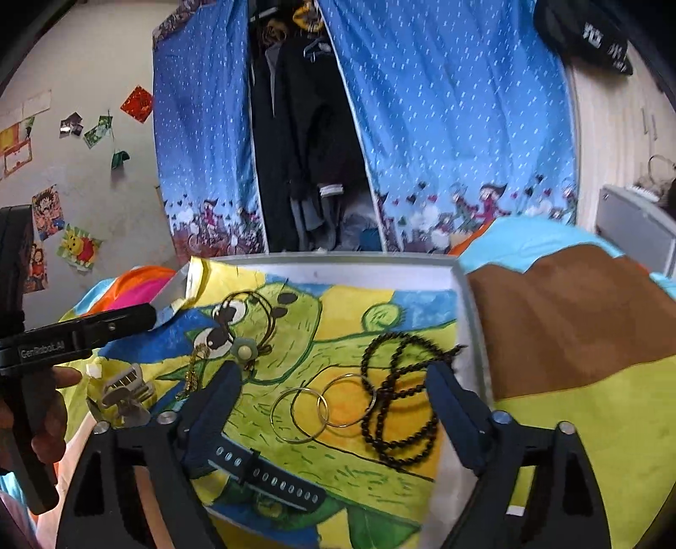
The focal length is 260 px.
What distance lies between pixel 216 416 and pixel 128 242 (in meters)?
2.435

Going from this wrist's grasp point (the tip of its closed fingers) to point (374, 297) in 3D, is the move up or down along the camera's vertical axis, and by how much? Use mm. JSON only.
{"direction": "up", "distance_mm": 33}

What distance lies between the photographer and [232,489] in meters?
0.131

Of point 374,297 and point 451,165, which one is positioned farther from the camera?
point 451,165

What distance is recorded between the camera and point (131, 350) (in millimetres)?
234

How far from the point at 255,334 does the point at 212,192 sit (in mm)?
934

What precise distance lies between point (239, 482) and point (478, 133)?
79.9 cm

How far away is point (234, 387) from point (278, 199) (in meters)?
0.889

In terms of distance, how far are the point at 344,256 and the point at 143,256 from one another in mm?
2383

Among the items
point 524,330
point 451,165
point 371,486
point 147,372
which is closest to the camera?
point 371,486

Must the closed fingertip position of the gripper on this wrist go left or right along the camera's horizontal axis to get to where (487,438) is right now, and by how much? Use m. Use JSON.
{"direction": "right", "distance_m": 0.047}

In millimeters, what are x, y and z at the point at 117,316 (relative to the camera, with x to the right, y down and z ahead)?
(-131, 14, 116)

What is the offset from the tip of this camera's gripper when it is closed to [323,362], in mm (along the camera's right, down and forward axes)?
(-10, 21, 84)

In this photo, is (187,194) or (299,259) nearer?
(299,259)

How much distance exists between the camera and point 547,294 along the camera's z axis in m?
0.192

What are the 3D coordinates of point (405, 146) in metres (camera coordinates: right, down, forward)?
(0.201, -0.413, 0.622)

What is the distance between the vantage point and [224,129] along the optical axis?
0.742 metres

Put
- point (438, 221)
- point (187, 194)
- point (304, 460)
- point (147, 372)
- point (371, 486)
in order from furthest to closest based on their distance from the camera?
1. point (187, 194)
2. point (438, 221)
3. point (147, 372)
4. point (304, 460)
5. point (371, 486)

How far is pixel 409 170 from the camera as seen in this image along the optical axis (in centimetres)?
65.4

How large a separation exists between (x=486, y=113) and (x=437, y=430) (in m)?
0.731

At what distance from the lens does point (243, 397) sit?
19.6 cm

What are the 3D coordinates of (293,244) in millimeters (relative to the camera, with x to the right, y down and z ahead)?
(-159, -194, 1005)

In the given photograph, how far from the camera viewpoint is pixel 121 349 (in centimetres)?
22.2

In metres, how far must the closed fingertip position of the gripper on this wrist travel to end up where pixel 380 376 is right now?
0.077

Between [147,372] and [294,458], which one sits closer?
[294,458]

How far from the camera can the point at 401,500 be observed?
11.6 centimetres

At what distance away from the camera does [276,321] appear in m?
0.260
